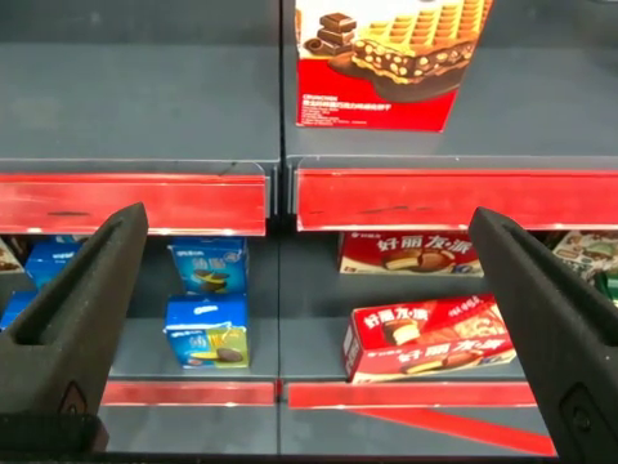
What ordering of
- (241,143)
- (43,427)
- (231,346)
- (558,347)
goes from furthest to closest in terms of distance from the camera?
(231,346)
(241,143)
(558,347)
(43,427)

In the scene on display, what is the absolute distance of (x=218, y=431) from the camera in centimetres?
67.2

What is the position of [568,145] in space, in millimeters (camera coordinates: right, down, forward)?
(172, -58, 290)

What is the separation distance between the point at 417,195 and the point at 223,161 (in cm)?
12.9

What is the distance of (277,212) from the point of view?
11.18 inches

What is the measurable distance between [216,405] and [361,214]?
455mm

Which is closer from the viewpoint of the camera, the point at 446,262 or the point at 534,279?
the point at 534,279

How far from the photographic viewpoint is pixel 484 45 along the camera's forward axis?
1.192 feet

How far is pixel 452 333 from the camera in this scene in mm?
535

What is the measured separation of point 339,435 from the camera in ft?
2.197

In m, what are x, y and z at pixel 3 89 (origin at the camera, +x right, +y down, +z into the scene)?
(-0.225, -0.105, 0.294)

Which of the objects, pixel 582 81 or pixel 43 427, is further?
pixel 582 81

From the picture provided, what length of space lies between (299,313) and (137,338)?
246mm

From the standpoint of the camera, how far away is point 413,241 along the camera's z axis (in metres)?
0.643

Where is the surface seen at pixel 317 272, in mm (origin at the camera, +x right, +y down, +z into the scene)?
(13, 67, 698)

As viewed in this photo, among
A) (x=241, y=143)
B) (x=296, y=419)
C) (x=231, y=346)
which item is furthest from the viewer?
(x=296, y=419)

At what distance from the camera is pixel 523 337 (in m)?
0.104

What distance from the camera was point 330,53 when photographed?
0.820 ft

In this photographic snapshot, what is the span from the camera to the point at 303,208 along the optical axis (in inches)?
11.14

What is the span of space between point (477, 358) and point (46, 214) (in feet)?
1.793

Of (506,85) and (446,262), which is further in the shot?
(446,262)

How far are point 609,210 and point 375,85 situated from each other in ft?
0.592

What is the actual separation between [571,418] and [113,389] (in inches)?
24.47
